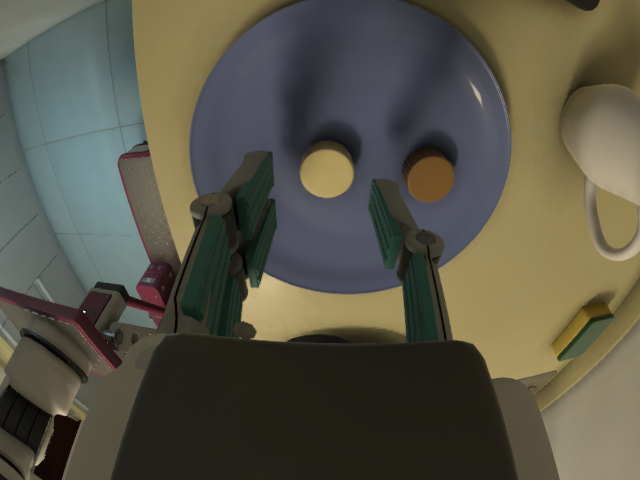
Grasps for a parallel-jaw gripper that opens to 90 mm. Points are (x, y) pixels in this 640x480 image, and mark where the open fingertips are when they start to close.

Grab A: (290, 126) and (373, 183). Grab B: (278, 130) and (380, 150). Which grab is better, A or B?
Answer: A

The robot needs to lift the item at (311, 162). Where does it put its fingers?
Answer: [[283, 165], [371, 166]]

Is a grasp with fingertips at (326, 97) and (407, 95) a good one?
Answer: No

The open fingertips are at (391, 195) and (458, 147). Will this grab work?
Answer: Yes

